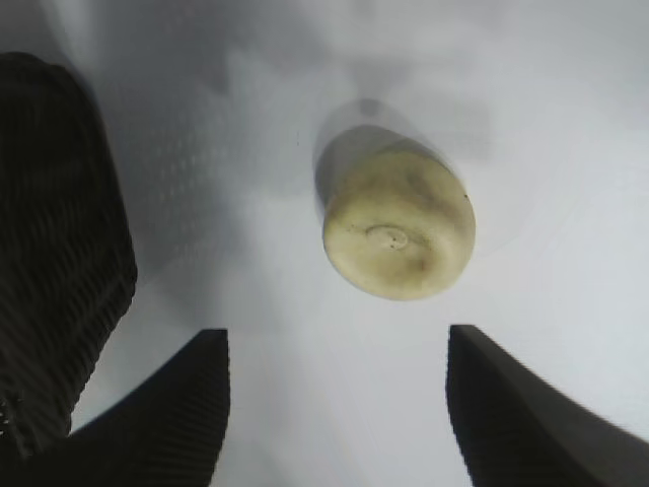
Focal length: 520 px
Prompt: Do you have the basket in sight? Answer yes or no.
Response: yes

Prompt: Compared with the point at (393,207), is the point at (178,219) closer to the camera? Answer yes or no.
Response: no

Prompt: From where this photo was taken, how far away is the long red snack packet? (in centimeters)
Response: not found

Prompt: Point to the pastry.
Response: (399,232)

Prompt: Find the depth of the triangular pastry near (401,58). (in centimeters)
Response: not visible

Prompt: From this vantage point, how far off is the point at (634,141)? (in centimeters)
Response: 19.4 cm

